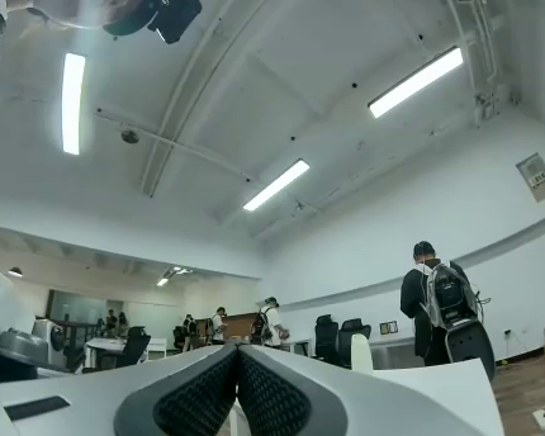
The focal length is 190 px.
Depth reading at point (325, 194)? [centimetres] 351
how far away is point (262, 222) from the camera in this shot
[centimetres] 428
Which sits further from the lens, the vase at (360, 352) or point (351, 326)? point (351, 326)
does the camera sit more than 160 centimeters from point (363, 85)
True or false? True.
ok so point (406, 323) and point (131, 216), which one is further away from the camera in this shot point (131, 216)
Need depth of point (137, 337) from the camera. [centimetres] 170
